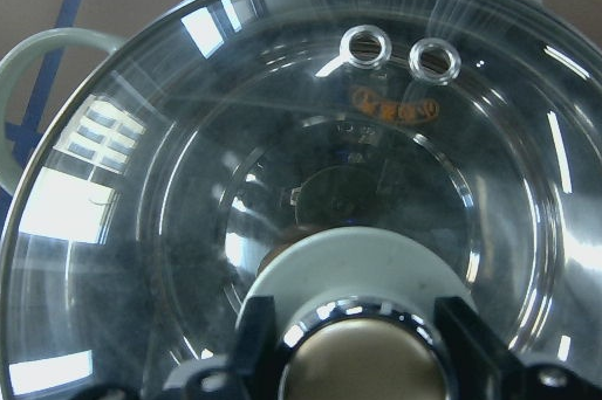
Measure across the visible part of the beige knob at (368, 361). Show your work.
Actual span: about 3.3 cm
Endpoints: (291, 361), (437, 361)
Span in pixels = 437 - 291 = 146 px
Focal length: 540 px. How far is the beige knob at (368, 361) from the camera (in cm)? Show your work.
Distance from the camera = focal length * actual span / span in pixels = 540 * 3.3 / 146 = 12.2 cm
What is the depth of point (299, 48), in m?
0.22
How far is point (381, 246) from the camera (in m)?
0.15
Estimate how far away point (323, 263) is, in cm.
14.9
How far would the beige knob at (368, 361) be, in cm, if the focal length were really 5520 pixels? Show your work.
Distance from the camera = focal length * actual span / span in pixels = 5520 * 3.3 / 146 = 124.8 cm
